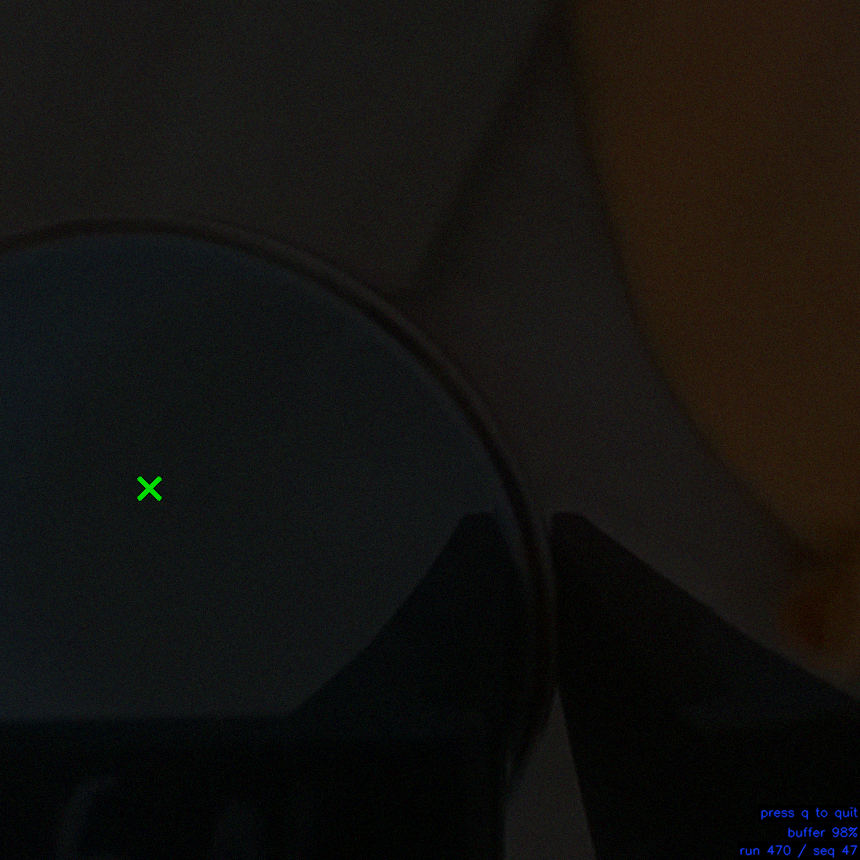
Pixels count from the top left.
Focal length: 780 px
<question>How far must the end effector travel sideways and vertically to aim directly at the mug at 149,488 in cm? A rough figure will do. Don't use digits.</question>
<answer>Left by five centimetres / up by one centimetre.</answer>
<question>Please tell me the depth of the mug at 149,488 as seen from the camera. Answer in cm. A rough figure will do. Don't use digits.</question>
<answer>Ten centimetres.</answer>
